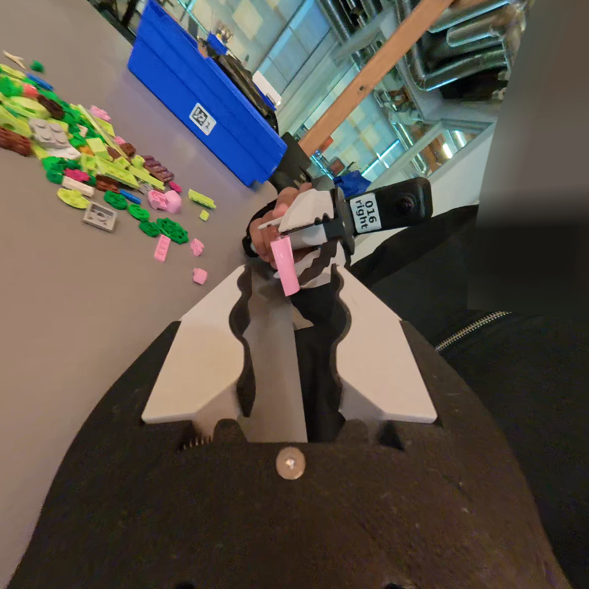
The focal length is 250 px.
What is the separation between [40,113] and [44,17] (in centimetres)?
28.8

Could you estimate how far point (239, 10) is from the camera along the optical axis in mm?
4779

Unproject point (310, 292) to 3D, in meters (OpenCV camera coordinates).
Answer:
(0.026, -0.003, 0.398)

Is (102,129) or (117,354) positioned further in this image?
(102,129)

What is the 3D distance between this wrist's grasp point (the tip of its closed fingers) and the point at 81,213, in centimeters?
15.0

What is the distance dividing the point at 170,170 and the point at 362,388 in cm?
34.1

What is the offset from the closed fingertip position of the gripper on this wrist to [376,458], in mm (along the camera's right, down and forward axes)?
(17, 48, -102)

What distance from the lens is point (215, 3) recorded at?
4665 millimetres

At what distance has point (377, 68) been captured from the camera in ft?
7.572

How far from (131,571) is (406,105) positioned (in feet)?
19.452

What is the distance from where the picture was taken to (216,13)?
4.715 m

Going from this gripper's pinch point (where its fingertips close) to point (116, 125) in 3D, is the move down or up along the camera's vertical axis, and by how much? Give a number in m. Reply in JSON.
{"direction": "up", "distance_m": 0.174}

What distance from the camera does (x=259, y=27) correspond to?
495.9 centimetres

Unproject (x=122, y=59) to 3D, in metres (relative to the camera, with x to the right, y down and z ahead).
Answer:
(-0.294, -0.402, 0.423)

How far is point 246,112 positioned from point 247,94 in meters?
1.298

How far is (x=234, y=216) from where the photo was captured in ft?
1.195

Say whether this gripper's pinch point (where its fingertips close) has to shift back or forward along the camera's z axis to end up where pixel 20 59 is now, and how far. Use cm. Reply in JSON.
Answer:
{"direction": "forward", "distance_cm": 6.1}

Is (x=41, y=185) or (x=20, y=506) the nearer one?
(x=20, y=506)

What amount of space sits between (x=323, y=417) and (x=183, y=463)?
21.2 cm

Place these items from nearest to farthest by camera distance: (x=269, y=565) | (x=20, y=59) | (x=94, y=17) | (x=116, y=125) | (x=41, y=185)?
(x=269, y=565)
(x=41, y=185)
(x=20, y=59)
(x=116, y=125)
(x=94, y=17)

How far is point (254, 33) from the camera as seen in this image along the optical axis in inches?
196.39

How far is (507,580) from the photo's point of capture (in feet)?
0.122

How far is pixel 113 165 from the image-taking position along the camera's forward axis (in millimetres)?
205

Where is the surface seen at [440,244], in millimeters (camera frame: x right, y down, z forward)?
(194, -67, 329)

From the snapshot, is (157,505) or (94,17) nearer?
(157,505)

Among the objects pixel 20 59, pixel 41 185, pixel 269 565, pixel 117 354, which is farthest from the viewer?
pixel 20 59

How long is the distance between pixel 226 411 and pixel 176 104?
556 millimetres
